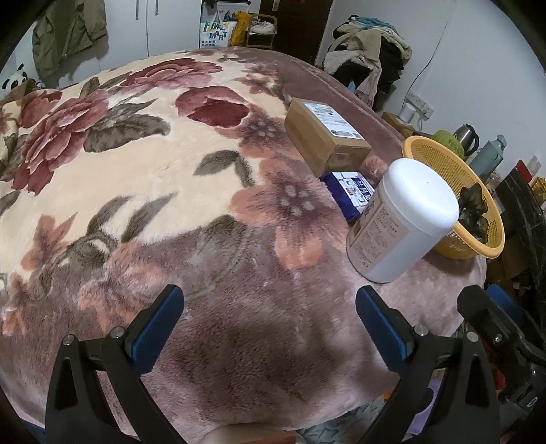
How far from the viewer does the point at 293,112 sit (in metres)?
0.375

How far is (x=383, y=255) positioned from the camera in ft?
0.704

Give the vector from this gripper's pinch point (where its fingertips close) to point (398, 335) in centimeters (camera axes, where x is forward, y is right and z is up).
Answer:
(-6.7, 4.9, -0.7)

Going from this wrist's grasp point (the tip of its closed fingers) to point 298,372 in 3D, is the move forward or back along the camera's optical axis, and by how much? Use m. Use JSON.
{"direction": "forward", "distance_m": 0.054}

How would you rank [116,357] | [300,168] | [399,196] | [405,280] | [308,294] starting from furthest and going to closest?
1. [300,168]
2. [405,280]
3. [308,294]
4. [399,196]
5. [116,357]

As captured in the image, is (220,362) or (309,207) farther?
(309,207)

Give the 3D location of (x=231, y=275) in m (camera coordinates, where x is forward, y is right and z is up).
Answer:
(0.247, -0.050, -0.057)

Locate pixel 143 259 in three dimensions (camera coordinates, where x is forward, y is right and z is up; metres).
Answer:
(0.230, -0.164, -0.039)

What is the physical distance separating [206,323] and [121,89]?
79.7cm

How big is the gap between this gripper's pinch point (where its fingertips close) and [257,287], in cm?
11.3

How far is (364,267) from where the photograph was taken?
0.245 metres

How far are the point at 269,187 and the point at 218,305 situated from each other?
17.9 cm

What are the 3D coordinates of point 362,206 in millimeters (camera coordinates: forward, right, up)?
(302, 138, 34)

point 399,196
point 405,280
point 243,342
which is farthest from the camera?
point 405,280

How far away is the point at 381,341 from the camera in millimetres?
76

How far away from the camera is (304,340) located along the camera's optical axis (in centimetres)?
20.5

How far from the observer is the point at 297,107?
14.30 inches

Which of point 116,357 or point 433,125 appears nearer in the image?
point 116,357

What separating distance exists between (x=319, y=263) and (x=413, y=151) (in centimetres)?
30.1

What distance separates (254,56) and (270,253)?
0.880m

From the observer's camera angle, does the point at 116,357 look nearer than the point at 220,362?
Yes

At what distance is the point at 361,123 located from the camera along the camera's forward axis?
470mm

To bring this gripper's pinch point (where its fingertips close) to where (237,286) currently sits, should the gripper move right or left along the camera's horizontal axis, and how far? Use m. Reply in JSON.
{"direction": "left", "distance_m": 0.041}

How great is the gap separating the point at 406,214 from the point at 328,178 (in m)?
0.190

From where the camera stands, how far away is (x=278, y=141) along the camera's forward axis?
383 mm

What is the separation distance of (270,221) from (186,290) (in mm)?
140

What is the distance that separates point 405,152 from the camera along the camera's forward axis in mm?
270
